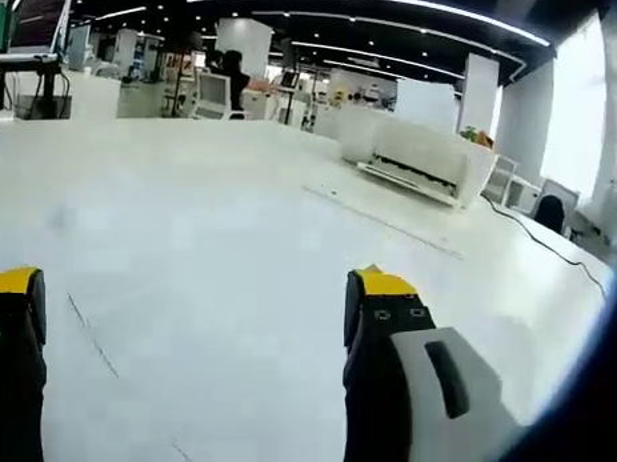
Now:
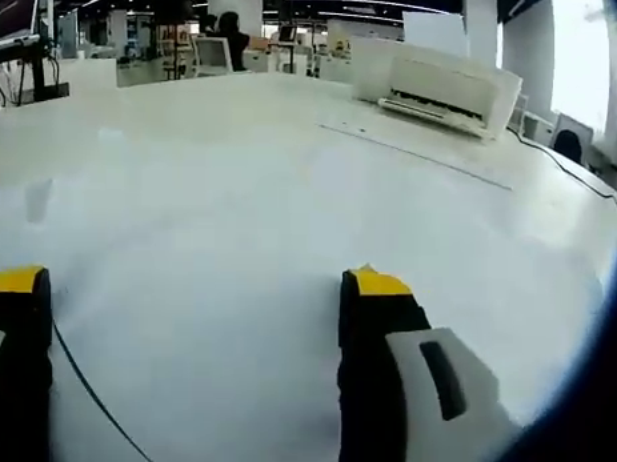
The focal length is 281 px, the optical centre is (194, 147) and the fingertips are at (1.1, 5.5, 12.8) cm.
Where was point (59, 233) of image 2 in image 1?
[59, 253]
